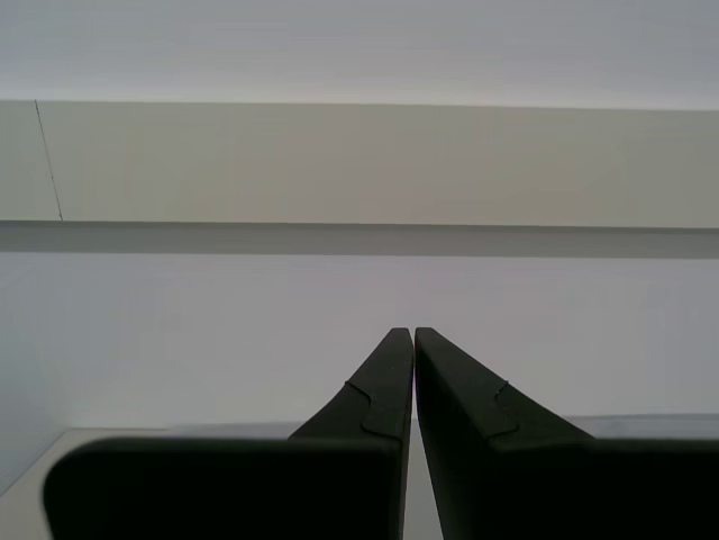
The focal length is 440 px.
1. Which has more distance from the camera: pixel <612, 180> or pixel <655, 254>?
pixel <655, 254>
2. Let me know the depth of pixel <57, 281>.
0.470 m
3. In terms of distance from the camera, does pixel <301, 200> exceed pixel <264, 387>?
no
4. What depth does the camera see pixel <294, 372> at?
0.520 m
